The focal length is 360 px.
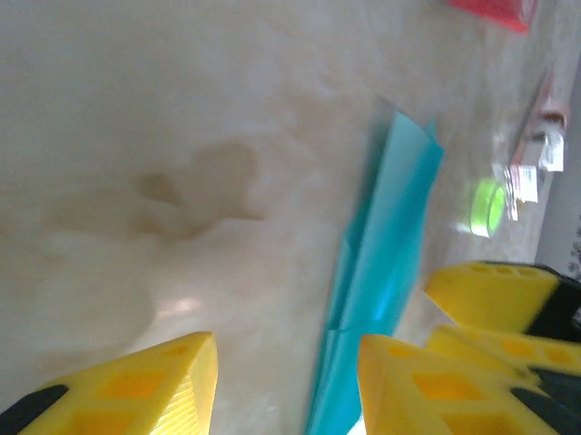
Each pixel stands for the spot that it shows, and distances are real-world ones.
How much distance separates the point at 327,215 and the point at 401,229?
65mm

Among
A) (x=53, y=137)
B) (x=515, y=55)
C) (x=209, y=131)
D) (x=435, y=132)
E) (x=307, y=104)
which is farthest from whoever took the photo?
(x=515, y=55)

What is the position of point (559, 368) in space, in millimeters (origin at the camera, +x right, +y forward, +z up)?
(90, 116, -49)

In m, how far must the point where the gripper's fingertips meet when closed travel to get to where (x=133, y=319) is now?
0.042

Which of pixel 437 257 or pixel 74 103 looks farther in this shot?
pixel 437 257

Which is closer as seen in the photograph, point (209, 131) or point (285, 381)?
point (209, 131)

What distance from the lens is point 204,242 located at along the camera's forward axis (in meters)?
0.107

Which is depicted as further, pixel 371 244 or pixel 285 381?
pixel 371 244

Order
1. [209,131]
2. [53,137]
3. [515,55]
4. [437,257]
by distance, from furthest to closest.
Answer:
1. [515,55]
2. [437,257]
3. [209,131]
4. [53,137]

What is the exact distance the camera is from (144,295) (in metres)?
0.096

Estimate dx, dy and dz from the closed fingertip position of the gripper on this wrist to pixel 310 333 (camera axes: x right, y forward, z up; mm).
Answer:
(10, 61, -15)

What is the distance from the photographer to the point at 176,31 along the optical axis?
0.088 m

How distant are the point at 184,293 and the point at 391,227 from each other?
118 millimetres

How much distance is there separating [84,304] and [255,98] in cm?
7.4

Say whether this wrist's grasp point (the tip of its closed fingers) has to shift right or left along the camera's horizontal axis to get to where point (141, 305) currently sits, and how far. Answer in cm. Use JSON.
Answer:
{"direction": "left", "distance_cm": 4.0}

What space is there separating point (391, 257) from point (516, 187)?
246mm

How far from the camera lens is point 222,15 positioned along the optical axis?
9.6 cm

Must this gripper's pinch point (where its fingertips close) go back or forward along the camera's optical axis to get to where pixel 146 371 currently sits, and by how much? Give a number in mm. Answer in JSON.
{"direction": "back", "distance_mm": 22}

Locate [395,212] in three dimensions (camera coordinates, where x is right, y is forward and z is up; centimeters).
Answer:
(5.7, 18.4, 0.4)

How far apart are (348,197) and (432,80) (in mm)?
90

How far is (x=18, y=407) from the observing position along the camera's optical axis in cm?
5.9

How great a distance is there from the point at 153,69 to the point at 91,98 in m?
0.017

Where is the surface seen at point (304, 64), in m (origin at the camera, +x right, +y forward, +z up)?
(0.007, 0.121, 0.053)

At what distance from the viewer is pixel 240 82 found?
10.4 centimetres

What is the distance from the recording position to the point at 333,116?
5.40 inches

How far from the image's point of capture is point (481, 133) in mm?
261

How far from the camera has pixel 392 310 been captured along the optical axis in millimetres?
205
